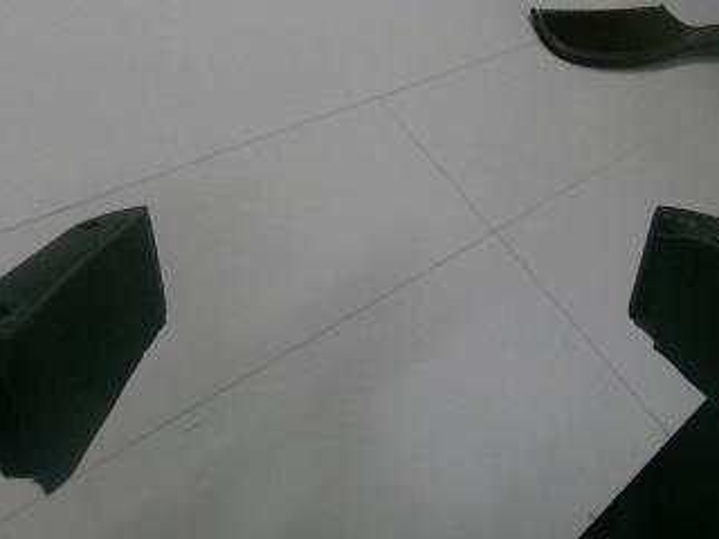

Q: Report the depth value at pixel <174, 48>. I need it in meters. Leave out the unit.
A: 0.239
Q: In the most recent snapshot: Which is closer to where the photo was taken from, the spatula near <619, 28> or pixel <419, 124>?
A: pixel <419, 124>
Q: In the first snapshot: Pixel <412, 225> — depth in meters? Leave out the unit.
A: 0.214
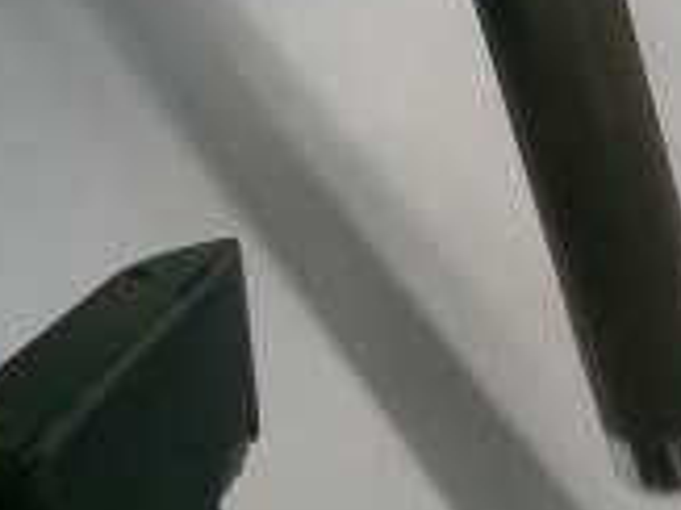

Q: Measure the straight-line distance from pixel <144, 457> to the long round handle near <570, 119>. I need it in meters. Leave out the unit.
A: 0.062
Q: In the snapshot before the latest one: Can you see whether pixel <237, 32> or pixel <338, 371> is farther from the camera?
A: pixel <237, 32>
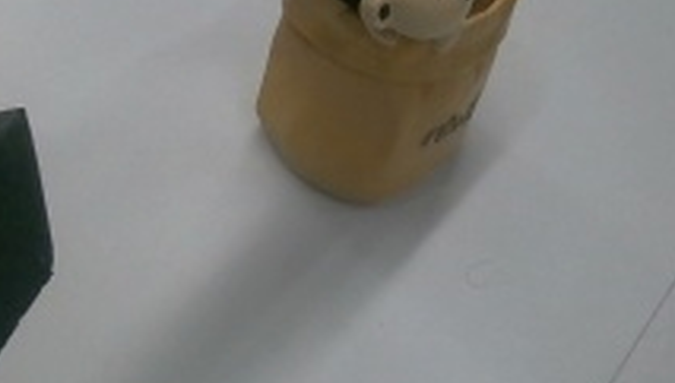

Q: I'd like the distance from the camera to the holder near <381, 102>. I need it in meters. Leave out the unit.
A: 0.211
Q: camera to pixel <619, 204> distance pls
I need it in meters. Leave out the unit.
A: 0.268
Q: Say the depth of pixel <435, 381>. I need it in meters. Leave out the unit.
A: 0.215
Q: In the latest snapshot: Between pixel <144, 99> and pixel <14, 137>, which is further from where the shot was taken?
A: pixel <144, 99>
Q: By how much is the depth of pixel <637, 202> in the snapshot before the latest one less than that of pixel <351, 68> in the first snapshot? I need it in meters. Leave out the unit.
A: 0.147
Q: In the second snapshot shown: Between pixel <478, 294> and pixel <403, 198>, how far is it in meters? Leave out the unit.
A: 0.032
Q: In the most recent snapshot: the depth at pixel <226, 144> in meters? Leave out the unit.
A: 0.260
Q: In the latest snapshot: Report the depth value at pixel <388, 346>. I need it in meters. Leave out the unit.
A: 0.219
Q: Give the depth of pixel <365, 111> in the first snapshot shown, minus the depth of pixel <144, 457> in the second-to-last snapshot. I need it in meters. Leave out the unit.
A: 0.163
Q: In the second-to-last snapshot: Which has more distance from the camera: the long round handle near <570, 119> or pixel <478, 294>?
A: pixel <478, 294>
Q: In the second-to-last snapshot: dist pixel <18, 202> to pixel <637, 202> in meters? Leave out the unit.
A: 0.168
